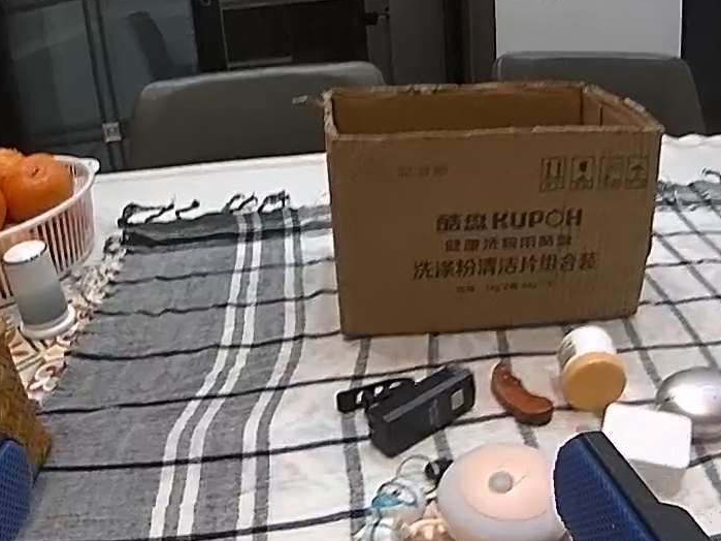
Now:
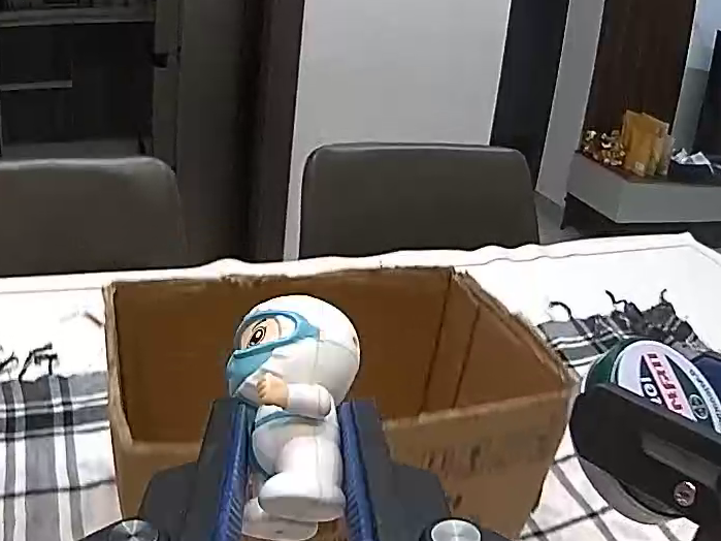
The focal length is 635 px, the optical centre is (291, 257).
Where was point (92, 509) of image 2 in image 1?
[311, 275]
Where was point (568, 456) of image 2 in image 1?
[703, 254]
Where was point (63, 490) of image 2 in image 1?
[289, 266]
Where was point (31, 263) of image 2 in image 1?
[266, 150]
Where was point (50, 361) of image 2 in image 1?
[283, 200]
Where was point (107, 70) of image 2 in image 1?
[324, 47]
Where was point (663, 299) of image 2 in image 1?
out of view
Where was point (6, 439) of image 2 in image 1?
[246, 241]
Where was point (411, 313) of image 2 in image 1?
[554, 120]
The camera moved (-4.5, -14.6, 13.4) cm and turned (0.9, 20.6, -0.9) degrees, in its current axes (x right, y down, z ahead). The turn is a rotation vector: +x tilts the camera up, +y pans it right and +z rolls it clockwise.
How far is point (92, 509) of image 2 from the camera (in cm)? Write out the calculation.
Same point in image 1: (311, 275)
Lens distortion: too large to triangulate
Estimated depth ≈ 38.5 cm
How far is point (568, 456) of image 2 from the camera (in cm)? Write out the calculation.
Same point in image 1: (703, 254)
Lens distortion: too large to triangulate
Estimated depth ≈ 46.2 cm
